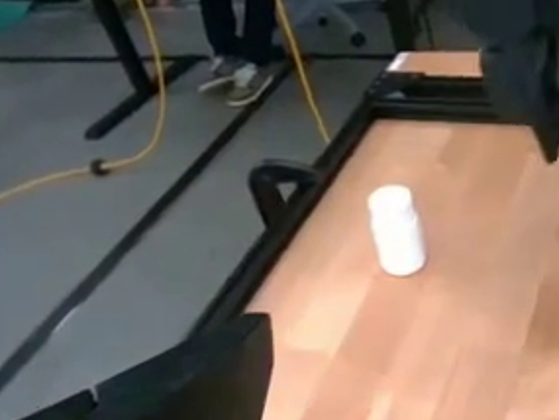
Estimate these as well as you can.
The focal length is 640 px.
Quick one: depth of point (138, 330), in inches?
Around 79 inches.

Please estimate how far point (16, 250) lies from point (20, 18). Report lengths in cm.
Around 314 centimeters.

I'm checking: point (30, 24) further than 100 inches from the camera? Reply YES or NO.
YES.

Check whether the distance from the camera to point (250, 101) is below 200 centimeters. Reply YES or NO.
NO.

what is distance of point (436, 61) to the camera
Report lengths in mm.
Around 838 millimeters.

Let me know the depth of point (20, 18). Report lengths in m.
Around 5.15 meters.

